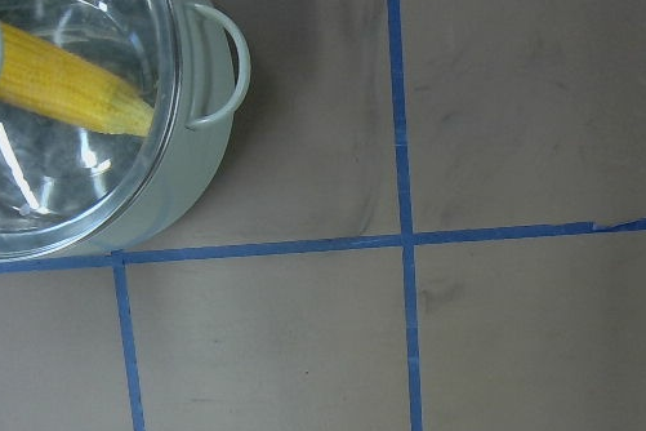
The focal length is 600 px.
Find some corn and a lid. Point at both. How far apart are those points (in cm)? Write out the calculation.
Corn: at (43, 79), depth: about 39.9 cm
Lid: at (68, 121), depth: about 41.6 cm
Offset across the image: about 2.6 cm
Depth offset = 41.6 - 39.9 = 1.7 cm
Distance = sqrt(offset across the image^2 + depth offset^2) = sqrt(2.6^2 + 1.7^2) = 3.1 cm
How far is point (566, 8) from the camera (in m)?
0.465
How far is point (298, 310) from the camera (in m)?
0.506
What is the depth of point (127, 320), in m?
0.509
